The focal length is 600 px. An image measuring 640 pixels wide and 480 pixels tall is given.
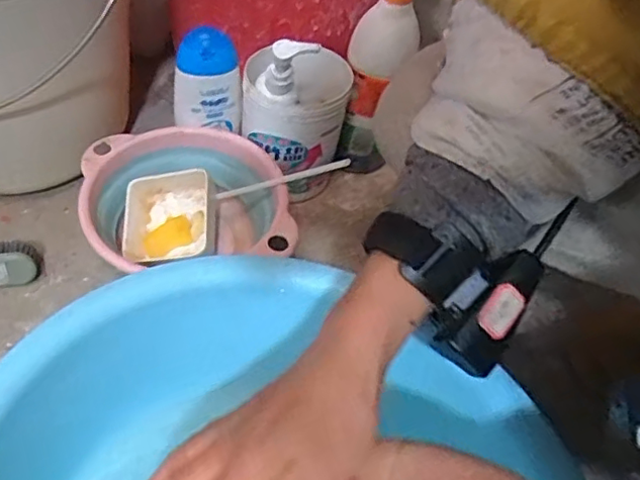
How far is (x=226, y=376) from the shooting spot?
1.570ft

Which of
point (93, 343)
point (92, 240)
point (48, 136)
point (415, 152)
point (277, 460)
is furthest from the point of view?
point (48, 136)

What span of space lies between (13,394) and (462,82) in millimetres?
323

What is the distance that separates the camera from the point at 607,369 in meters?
0.581

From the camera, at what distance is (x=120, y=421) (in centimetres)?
43.8

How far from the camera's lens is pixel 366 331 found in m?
0.311

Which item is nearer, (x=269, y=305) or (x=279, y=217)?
(x=269, y=305)

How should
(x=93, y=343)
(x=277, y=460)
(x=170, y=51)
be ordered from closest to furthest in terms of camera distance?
(x=277, y=460) → (x=93, y=343) → (x=170, y=51)

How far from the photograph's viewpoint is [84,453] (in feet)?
1.387

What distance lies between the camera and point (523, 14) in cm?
30.9

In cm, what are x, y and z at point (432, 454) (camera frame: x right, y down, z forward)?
(5.0, 10.0, 30.7)

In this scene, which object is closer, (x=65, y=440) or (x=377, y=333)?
(x=377, y=333)

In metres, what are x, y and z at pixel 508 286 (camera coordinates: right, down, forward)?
(0.097, 0.024, 0.350)

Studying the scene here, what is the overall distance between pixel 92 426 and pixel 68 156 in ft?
1.004

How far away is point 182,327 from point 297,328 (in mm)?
88

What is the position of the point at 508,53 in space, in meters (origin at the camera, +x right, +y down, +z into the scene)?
(0.090, -0.092, 0.315)

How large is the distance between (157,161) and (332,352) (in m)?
0.356

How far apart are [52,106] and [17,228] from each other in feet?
0.472

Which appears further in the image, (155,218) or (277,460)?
(155,218)

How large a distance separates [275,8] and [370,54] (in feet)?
0.358

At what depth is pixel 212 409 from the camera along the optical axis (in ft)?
1.579

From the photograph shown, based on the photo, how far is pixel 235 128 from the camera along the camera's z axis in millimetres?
625

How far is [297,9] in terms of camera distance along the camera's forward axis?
615mm
